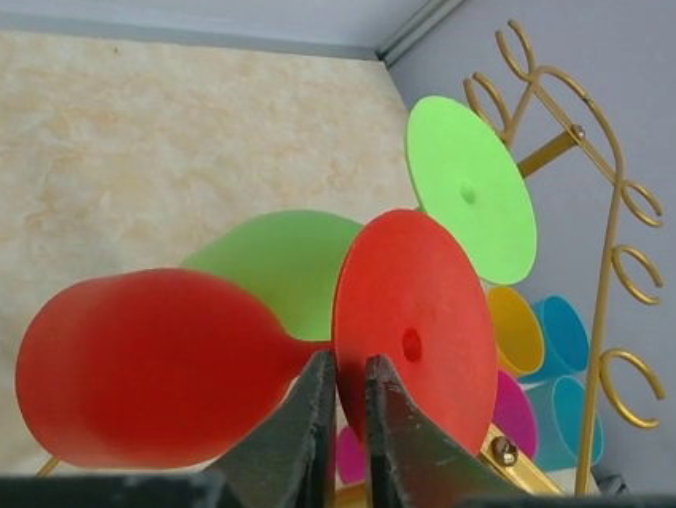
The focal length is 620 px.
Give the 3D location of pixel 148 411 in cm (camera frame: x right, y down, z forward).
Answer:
(-5.4, 4.5, 17.6)

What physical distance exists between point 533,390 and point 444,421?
43.5 centimetres

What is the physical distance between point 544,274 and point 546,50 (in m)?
0.308

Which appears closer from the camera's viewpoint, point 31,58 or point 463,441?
point 463,441

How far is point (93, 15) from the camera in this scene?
611 mm

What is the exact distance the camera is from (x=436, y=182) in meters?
0.216

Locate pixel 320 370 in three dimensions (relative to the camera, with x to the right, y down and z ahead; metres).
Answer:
(-0.004, 0.024, 0.129)

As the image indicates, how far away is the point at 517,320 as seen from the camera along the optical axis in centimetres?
57.5

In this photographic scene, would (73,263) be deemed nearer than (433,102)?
No

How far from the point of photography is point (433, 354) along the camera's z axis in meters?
0.175

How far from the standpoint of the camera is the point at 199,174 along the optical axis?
0.606 m

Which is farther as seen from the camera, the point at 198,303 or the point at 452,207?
the point at 452,207

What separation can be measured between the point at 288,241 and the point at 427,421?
17.8 cm

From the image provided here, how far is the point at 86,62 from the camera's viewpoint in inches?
22.58

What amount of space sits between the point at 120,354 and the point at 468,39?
2.766 ft

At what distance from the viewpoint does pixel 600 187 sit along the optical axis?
2.705 ft

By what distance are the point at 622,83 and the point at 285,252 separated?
68.1 cm

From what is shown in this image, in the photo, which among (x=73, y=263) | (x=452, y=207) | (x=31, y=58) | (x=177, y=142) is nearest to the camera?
(x=452, y=207)

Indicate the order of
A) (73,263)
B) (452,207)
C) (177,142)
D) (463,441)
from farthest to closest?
(177,142)
(73,263)
(452,207)
(463,441)

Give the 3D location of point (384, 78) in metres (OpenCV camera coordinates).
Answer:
(0.068, -0.256, 0.926)

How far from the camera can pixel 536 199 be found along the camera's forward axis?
34.72 inches

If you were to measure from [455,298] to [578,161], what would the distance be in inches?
28.48

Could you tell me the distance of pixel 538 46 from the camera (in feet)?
2.778
